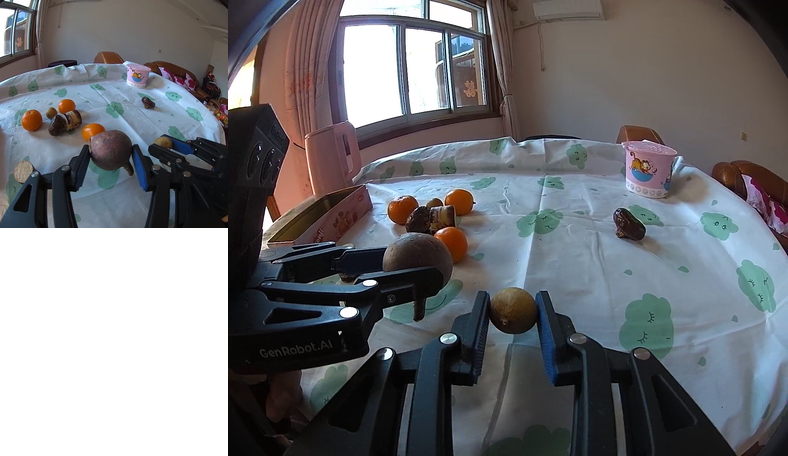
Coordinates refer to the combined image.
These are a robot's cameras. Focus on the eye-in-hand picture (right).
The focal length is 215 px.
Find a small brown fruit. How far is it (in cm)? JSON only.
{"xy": [513, 310], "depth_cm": 10.3}
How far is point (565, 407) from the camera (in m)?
0.089
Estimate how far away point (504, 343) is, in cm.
12.7
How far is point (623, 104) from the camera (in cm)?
175.7
